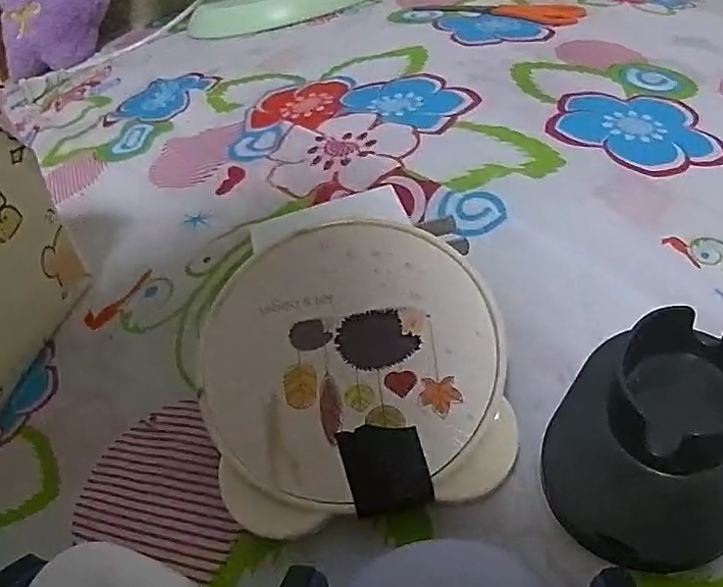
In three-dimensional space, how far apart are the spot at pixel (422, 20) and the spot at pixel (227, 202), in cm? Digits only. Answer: 24.2
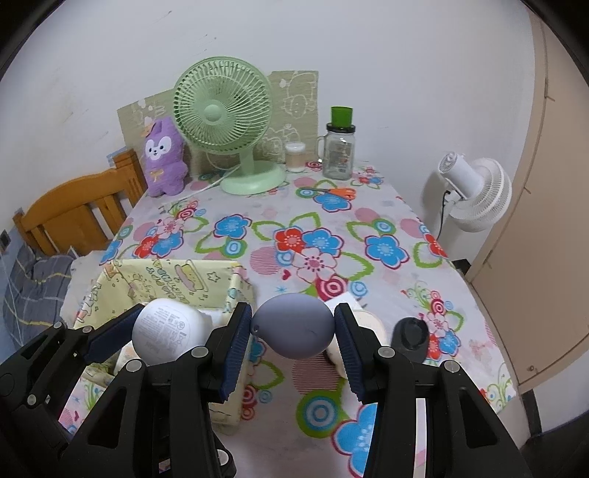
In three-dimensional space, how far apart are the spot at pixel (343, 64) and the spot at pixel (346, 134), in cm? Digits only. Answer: 23.7
